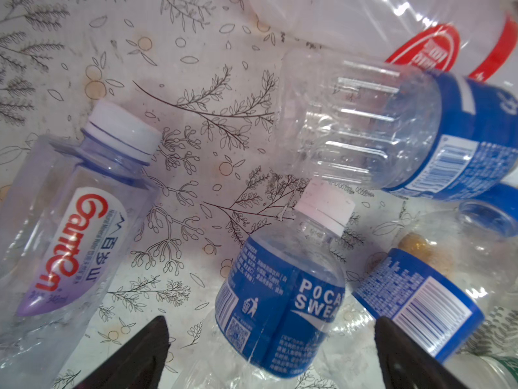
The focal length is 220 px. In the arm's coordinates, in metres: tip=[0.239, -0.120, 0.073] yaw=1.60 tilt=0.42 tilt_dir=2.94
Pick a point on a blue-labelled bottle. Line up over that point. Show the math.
Blue-labelled bottle: at (280, 303)
Where the gripper would land: (269, 320)
Offset right in the image ≈ 0.005 m
Offset up in the image ≈ 0.007 m
Image right, in the arm's axes = (cos(yaw), sin(yaw)) = (cos(1.60), sin(1.60)) = (-0.029, 1.000)
Image up, in the arm's axes = (-sin(yaw), cos(yaw)) = (-1.000, -0.029)
Move = offset right × image right + offset up × image up = 0.005 × (-0.029, 1.000) + 0.007 × (-1.000, -0.029) = (-0.007, 0.005) m
New position = tip + move = (0.239, -0.120) + (-0.007, 0.005) = (0.232, -0.115) m
Length of the move = √((-0.007)² + 0.005²) = 0.009 m
Lined up before moving (within 0.02 m)? 0.009 < 0.02, so yes
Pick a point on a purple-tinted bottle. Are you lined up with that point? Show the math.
Purple-tinted bottle: at (54, 236)
Where the gripper would land: (269, 320)
Offset right in the image ≈ -0.097 m
Offset up in the image ≈ 0.037 m
Image right, in the arm's axes = (cos(yaw), sin(yaw)) = (cos(1.60), sin(1.60)) = (-0.029, 1.000)
Image up, in the arm's axes = (-sin(yaw), cos(yaw)) = (-1.000, -0.029)
Move = offset right × image right + offset up × image up = -0.097 × (-0.029, 1.000) + 0.037 × (-1.000, -0.029) = (-0.034, -0.098) m
New position = tip + move = (0.239, -0.120) + (-0.034, -0.098) = (0.205, -0.218) m
Length of the move = √((-0.034)² + (-0.098)²) = 0.104 m
Lined up (within 0.02 m)? 0.104 ≥ 0.02, so no
